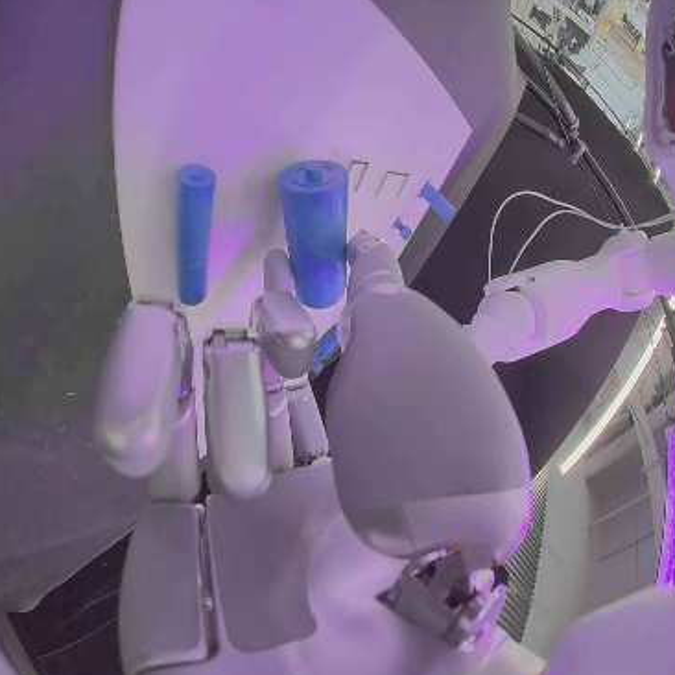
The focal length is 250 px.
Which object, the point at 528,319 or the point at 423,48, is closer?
the point at 423,48

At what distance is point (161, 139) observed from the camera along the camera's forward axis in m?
0.060

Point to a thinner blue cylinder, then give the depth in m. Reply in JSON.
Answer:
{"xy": [196, 231], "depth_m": 0.080}

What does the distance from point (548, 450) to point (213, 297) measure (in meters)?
1.324

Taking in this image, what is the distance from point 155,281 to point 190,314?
0.034 metres

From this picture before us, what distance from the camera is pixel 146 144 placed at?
0.057m

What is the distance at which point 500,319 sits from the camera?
0.325 m

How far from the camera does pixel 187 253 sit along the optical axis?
0.085 m

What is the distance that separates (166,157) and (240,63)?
37 millimetres

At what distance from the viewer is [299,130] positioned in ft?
0.331

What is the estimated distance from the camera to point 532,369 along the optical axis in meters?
0.811

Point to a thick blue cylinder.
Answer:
[318, 224]

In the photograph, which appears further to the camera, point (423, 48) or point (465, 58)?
point (465, 58)

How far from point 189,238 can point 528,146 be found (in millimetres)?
833

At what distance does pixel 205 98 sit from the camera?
0.062 meters

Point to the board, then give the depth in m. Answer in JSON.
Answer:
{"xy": [253, 80], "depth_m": 0.069}

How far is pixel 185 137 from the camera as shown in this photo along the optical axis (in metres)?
0.066

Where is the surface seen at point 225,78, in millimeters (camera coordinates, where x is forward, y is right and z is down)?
(62, -38, -70)

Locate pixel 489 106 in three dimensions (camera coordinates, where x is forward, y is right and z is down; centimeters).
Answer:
(27.6, 23.8, -28.2)
